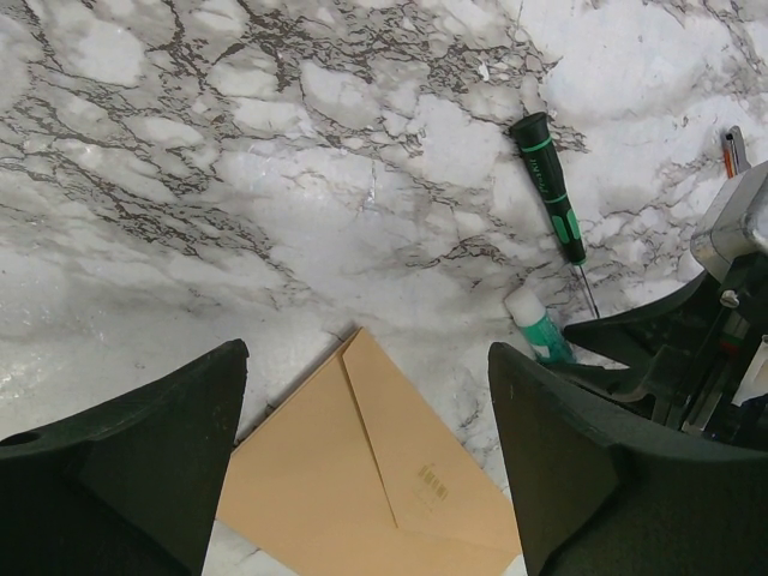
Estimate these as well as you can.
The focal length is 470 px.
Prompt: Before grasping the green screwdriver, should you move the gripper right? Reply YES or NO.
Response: YES

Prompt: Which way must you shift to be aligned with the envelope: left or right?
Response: Left for the envelope.

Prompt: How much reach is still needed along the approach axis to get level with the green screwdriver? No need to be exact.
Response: That'd be 14 centimetres.

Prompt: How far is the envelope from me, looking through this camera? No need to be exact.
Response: Somewhere near 25 centimetres.

